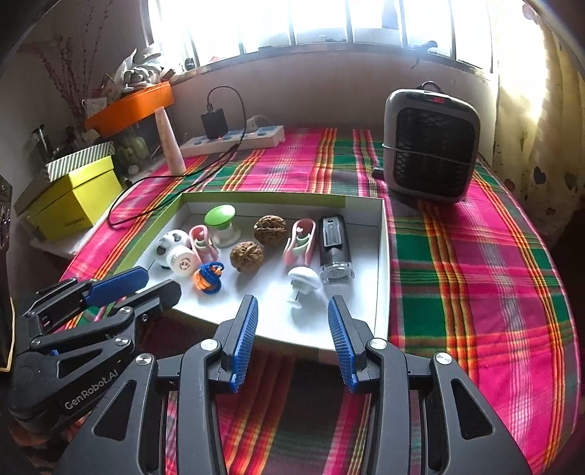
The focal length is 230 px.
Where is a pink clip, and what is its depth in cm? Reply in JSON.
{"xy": [301, 244], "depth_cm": 20.3}
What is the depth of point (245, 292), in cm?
18.8
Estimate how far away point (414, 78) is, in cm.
36.8
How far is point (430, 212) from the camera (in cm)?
22.9
